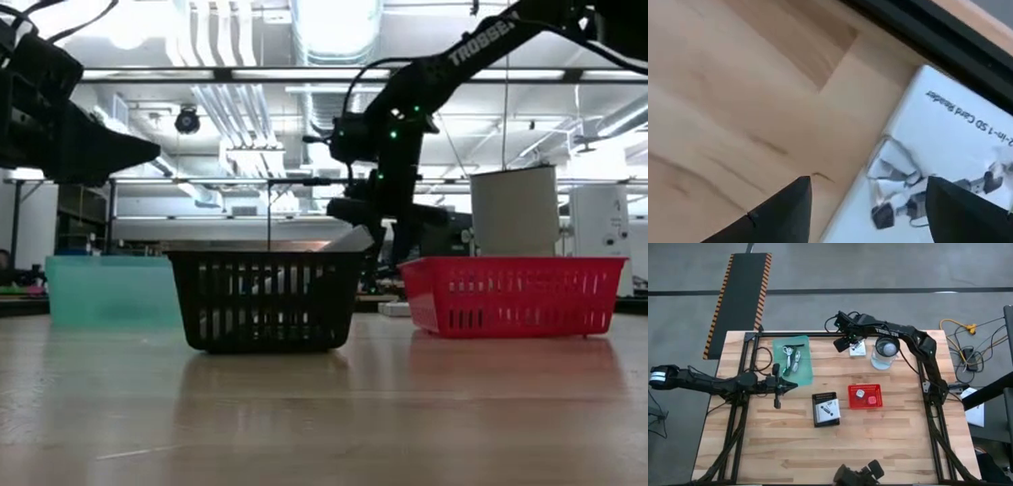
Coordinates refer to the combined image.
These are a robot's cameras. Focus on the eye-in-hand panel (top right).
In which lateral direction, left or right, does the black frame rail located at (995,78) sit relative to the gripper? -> right
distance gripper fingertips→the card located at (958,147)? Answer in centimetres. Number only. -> 7.8
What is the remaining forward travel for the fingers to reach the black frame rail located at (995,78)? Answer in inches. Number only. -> 2.8
